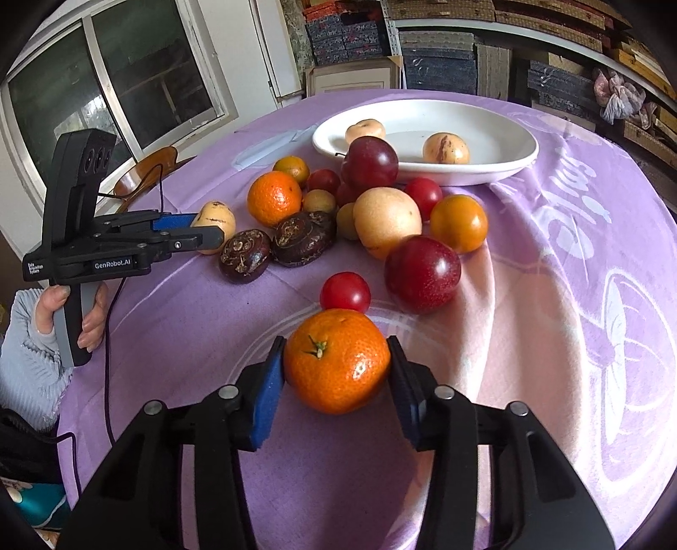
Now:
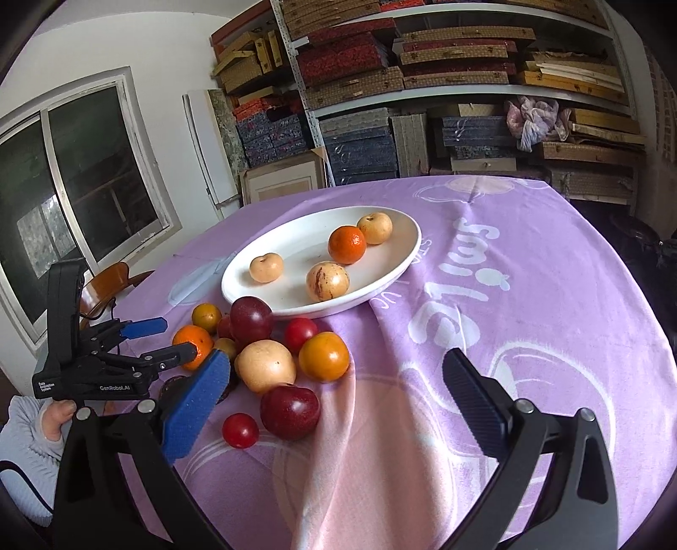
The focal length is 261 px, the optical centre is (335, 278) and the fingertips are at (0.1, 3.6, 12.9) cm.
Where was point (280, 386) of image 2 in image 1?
[418, 238]
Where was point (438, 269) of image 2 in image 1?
[550, 180]
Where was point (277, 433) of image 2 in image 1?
[405, 299]
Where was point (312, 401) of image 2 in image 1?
[456, 263]
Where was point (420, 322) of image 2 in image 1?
[541, 221]
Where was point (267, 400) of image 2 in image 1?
[400, 252]
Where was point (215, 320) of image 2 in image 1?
[303, 175]
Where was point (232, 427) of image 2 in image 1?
[338, 287]
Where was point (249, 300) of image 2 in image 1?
[378, 141]
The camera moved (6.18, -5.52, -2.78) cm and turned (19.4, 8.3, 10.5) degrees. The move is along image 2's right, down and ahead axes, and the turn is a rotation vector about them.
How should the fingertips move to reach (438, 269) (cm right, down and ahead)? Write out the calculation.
Match in image 1: (550, 180)
Lens distortion: too large to triangulate
Depth: about 27.8 cm
Right of the camera: about 11.7 cm
Down from the camera: about -1.0 cm
From the fingertips = (right, down, depth) - fingertips = (11.7, -1.0, 27.8) - (0.1, 3.6, 12.9) = (11.6, -4.6, 14.9) cm
Is that point where the fingertips would close? no
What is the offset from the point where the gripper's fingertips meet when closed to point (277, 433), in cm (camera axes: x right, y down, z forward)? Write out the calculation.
Match in image 1: (405, 299)
Lens distortion: too large to triangulate
Depth: about 14.5 cm
Right of the camera: about -3.8 cm
Down from the camera: about 10.1 cm
From the fingertips = (right, down, depth) - fingertips = (-3.8, 10.1, 14.5) - (0.1, 3.6, 12.9) = (-3.9, 6.5, 1.6) cm
Is that point where the fingertips would close? no
